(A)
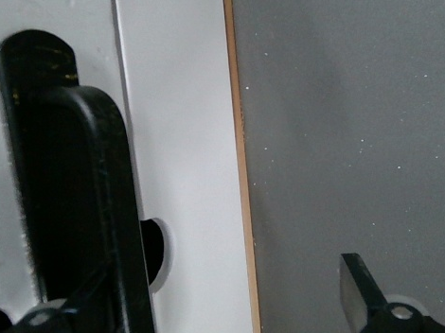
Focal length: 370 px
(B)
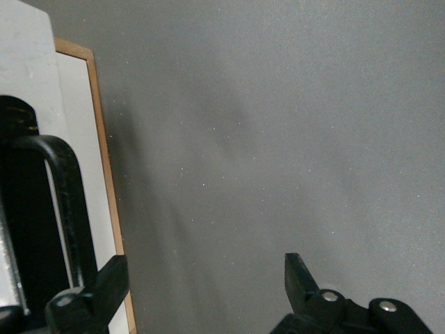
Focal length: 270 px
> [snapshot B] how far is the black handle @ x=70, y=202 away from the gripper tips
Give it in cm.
8.7 cm
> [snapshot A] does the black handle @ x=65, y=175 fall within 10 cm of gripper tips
Yep
